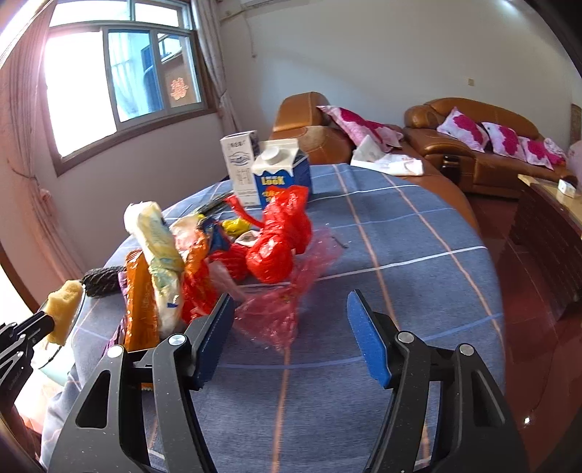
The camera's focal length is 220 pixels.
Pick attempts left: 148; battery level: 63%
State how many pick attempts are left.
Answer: 148 pick attempts
Say whether the blue milk carton at (282, 171) is located less than 60 cm from the camera that shot this.
Answer: Yes
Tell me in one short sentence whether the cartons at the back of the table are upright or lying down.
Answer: The cartons are standing upright.
How far back from the lens is point (195, 368) in centimetres?
Answer: 6.2 cm
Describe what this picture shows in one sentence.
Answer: A gripper with blue-tipped fingers reaches over a table with a blue checked cloth, which holds a pile of colourful soft items and two cartons, in a living room with brown sofas and pink patterned cushions.
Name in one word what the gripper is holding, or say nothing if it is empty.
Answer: Nothing
